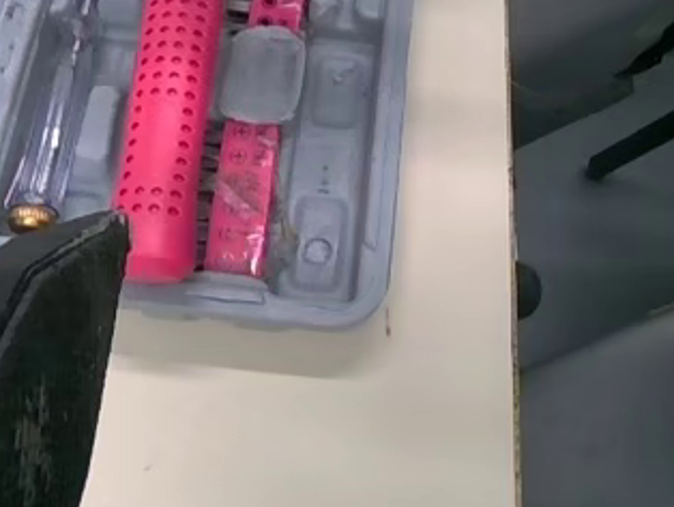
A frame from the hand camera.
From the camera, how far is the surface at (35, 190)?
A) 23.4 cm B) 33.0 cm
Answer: A
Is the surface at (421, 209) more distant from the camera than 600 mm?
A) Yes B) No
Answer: B
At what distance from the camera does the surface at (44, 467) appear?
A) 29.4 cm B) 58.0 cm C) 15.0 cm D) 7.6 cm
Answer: D
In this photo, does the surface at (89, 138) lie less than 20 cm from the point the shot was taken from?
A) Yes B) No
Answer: B
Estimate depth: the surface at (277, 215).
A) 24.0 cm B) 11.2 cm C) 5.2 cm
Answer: A
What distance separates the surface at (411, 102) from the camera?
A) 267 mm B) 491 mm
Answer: A
